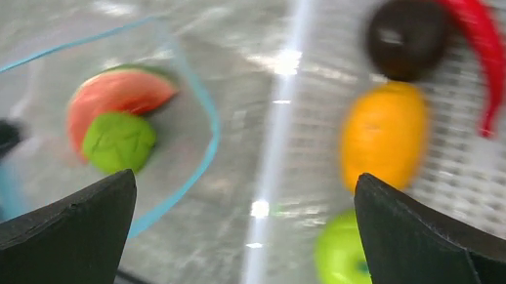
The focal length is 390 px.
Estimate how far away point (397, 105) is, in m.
0.256
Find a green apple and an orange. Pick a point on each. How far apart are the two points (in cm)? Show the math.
Green apple: pixel (344, 277), depth ≈ 25.5 cm
Orange: pixel (388, 121), depth ≈ 25.5 cm
Gap in the image plane ≈ 10.8 cm
Depth gap = 25.5 − 25.5 = 0.0 cm
Straight-line distance = √(gap in the image plane² + depth gap²) = √(10.8² + 0.0²) = 10.8 cm
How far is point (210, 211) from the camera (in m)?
0.398
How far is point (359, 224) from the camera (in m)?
0.143
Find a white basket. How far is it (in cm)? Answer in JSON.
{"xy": [496, 184], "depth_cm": 28.1}
